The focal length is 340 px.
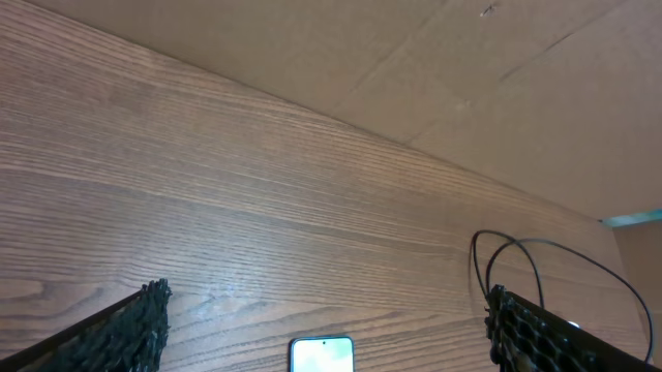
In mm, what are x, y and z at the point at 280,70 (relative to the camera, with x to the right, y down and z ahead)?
(-62, -139, 403)

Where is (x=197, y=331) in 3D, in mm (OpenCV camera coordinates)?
(-124, 133, 306)

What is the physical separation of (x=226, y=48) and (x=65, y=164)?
19.5cm

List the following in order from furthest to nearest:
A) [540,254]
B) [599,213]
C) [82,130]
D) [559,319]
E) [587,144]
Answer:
[599,213]
[540,254]
[587,144]
[82,130]
[559,319]

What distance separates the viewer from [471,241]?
0.555m

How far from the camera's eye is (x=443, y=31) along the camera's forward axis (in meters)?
0.349

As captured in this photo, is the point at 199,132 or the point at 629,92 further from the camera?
the point at 629,92

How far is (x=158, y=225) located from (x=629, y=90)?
1.890 ft

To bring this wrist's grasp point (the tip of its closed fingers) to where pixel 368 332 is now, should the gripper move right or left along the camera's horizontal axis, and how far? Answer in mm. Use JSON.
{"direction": "right", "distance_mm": 45}

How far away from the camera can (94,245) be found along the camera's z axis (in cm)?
28.7

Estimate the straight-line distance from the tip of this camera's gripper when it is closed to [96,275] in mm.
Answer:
275

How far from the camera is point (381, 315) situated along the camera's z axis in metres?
0.417

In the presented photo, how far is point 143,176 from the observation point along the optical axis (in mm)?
325

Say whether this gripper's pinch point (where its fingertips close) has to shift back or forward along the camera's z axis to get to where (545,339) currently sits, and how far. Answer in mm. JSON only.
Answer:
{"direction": "back", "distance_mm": 24}

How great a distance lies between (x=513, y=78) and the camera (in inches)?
16.05

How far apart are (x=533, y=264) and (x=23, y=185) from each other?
74.3 centimetres

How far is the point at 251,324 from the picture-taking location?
13.11 inches

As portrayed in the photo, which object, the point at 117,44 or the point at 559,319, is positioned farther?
the point at 117,44

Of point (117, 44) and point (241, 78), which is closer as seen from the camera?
point (117, 44)

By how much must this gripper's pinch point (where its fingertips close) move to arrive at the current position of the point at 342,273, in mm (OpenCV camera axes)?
(14, 71, 312)

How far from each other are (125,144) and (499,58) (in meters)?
0.410

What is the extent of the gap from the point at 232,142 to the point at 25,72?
19.1 cm

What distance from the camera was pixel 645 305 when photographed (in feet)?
2.609

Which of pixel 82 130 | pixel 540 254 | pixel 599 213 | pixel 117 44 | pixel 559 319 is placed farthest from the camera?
pixel 599 213

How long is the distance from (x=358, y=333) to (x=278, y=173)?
0.211 metres

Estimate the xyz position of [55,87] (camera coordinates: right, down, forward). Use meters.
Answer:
(-0.258, -0.093, 0.310)

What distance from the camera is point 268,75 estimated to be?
1.346ft
